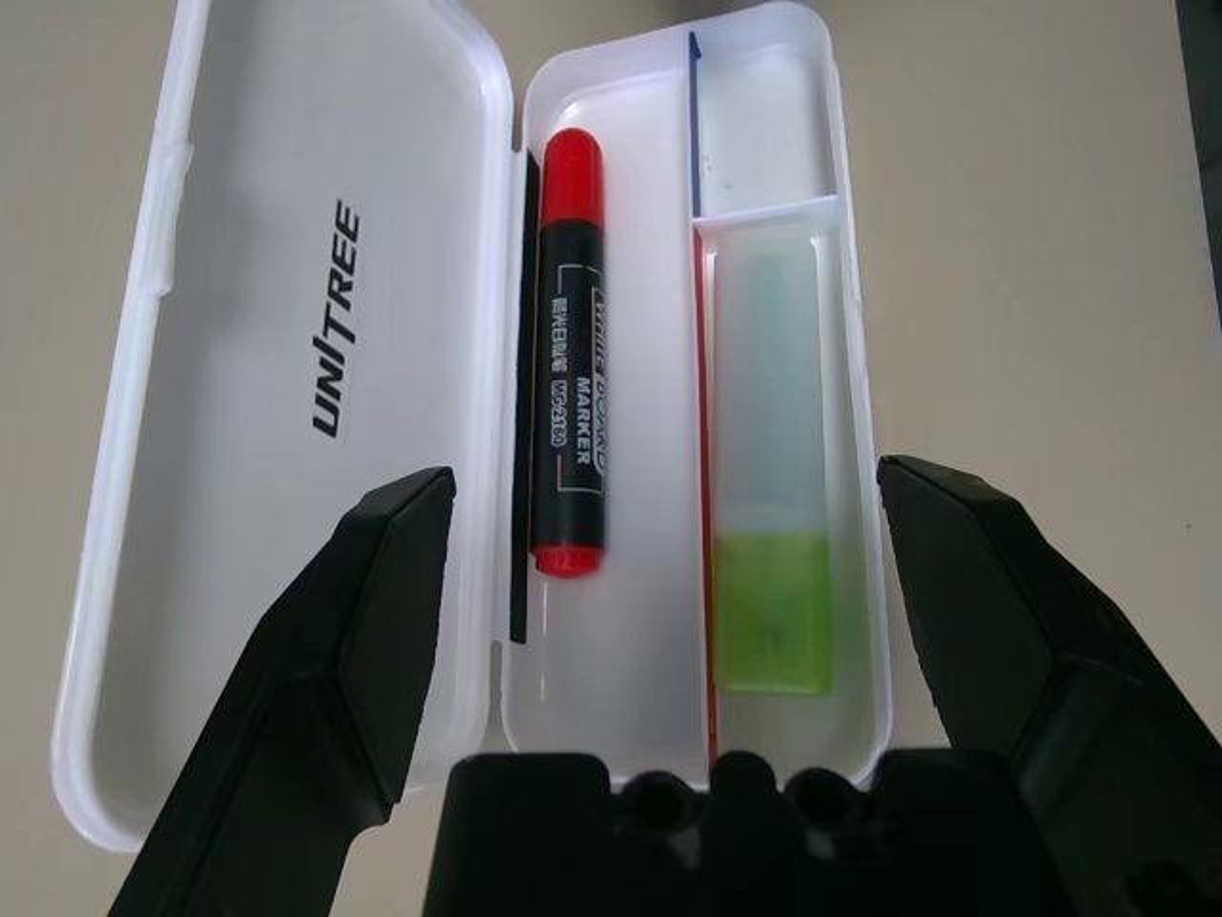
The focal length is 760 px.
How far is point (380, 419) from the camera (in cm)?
17.0
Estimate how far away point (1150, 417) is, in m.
0.16
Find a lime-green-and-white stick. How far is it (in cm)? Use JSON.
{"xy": [774, 476], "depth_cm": 17.8}
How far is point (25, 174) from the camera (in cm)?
29.4
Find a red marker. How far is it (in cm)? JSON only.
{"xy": [569, 363], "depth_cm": 19.0}
